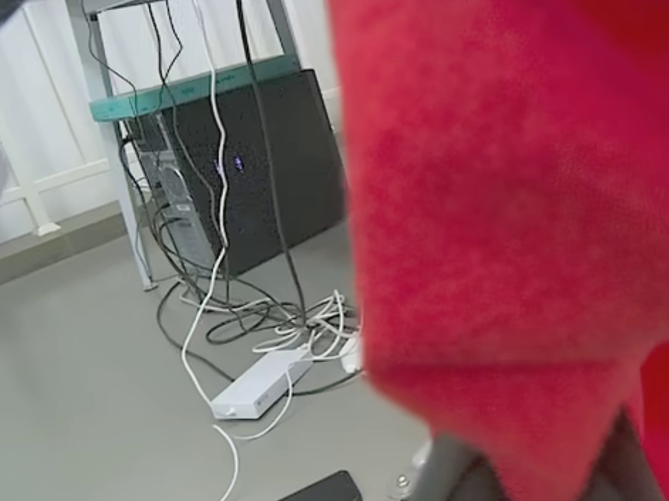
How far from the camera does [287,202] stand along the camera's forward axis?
218.7cm

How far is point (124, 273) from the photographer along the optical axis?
2.439 metres

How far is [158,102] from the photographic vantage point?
5.808 feet

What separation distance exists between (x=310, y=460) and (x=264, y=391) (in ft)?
0.745

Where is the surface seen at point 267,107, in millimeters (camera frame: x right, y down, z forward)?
(-173, -396, 2091)

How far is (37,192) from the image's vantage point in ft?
8.984

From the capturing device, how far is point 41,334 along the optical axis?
6.855 feet

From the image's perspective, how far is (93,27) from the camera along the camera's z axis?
5.889 ft

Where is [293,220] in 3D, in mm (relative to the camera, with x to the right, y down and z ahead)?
(-114, -87, 2217)

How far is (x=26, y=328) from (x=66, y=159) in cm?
80.4

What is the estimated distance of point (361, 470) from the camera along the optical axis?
3.381 feet

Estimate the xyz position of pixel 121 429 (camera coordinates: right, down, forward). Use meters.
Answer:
(-0.375, 0.329, 1.412)

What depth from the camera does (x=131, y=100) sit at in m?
1.786

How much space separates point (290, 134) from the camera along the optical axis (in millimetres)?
2186
